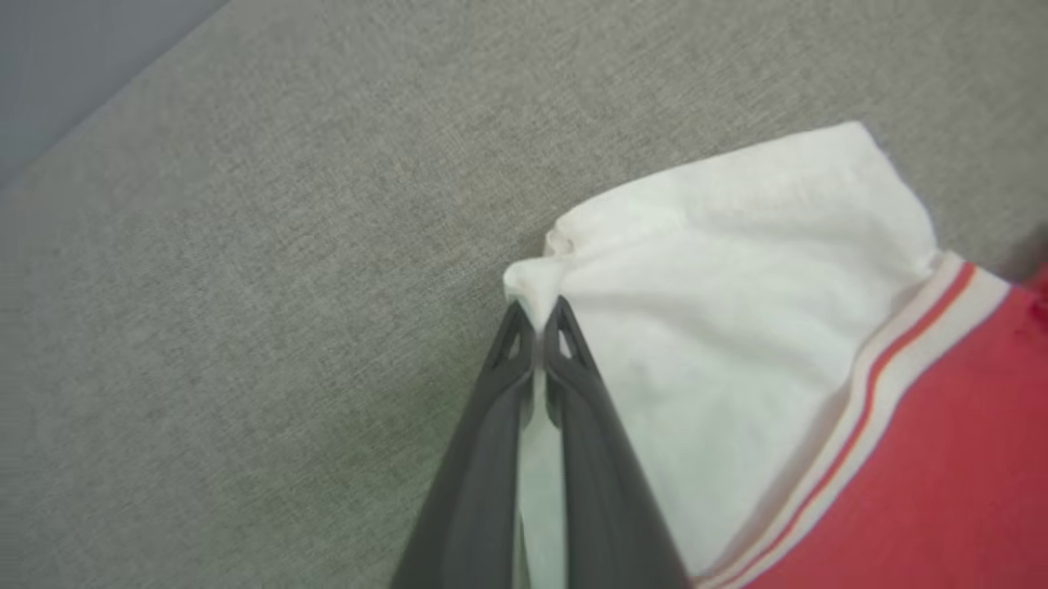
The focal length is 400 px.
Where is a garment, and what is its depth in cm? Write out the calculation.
Position in the image: (751, 271)
Opposite edges: (620, 186), (884, 459)
Size in the image = sqrt((884 - 620)**2 + (459 - 186)**2) = 380 px
Real size ~ 10.6 cm
Depth = focal length * real size / size in the image = 400 * 10.6 / 380 = 11.2 cm
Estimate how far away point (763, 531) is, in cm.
10.5
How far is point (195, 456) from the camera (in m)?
0.117
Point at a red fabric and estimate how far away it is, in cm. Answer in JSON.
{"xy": [933, 522], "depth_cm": 10.6}
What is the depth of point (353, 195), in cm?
12.0
